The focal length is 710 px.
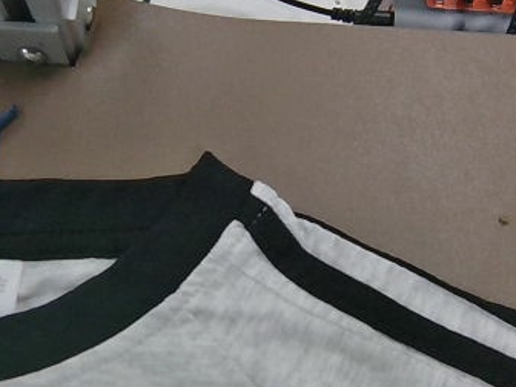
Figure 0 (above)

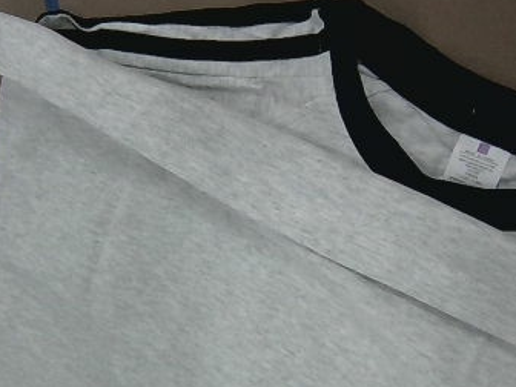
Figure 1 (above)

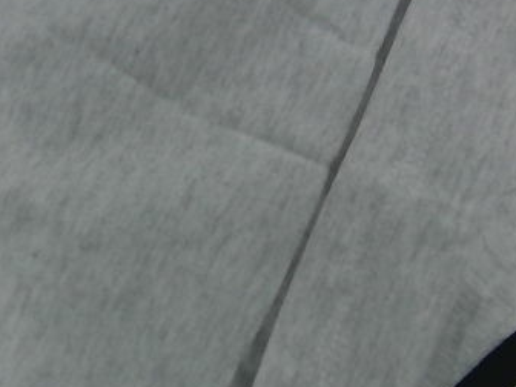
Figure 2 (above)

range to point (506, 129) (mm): 213
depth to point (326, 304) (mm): 201
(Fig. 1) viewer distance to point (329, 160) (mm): 380
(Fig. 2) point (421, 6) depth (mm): 217
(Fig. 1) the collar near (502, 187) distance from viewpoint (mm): 345
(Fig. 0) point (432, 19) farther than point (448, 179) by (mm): 115
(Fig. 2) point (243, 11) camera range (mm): 216
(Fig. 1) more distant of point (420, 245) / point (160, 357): point (160, 357)
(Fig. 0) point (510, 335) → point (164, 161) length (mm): 131
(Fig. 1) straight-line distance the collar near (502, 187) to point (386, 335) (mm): 97
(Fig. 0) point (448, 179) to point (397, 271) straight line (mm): 45
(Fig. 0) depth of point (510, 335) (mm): 229
